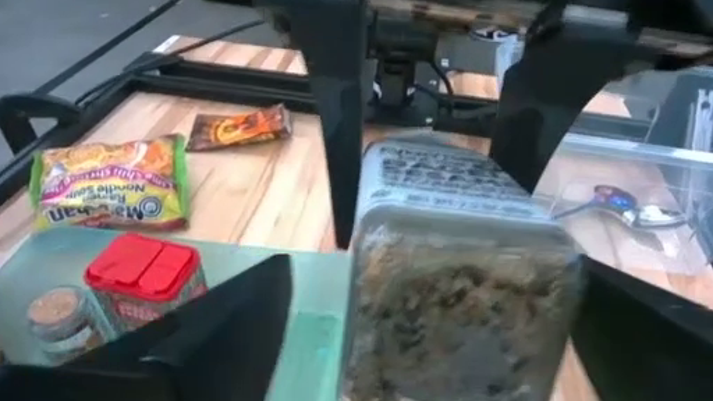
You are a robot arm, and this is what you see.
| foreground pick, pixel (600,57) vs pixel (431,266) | pixel (431,266) |
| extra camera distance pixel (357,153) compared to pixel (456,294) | 0.058 m |
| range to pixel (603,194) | 0.390 m |
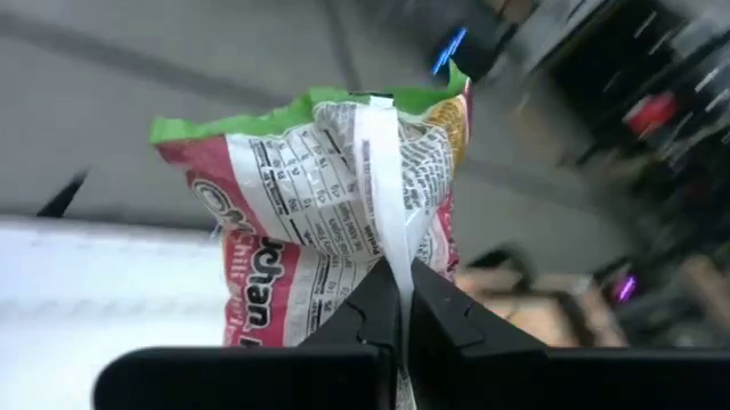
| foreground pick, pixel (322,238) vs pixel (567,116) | pixel (322,238) |
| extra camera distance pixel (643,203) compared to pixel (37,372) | 3.848 m |
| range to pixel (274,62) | 2.222 m |
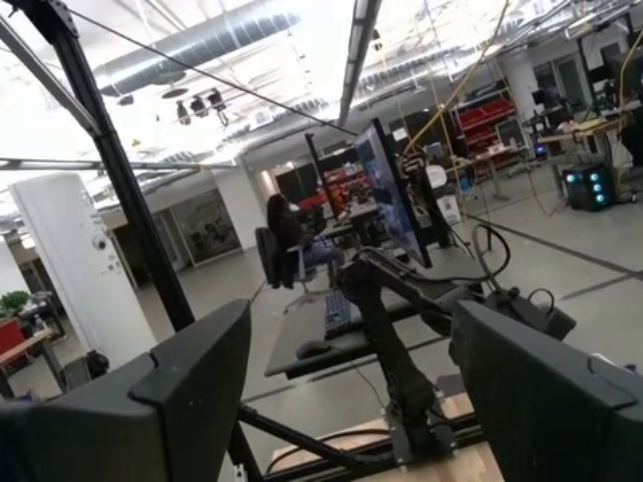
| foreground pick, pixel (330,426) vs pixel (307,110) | pixel (330,426) |
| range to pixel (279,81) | 5.132 m |
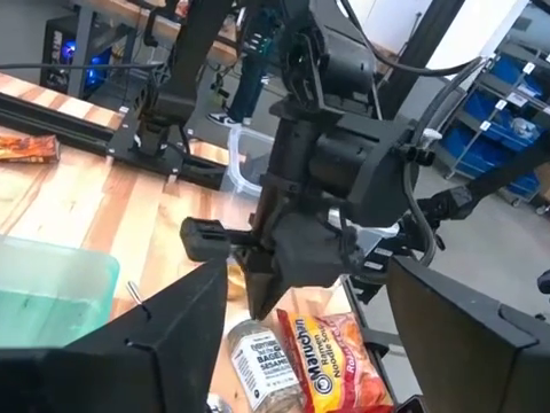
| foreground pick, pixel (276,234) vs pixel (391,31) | pixel (276,234) |
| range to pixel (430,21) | 0.581 m |
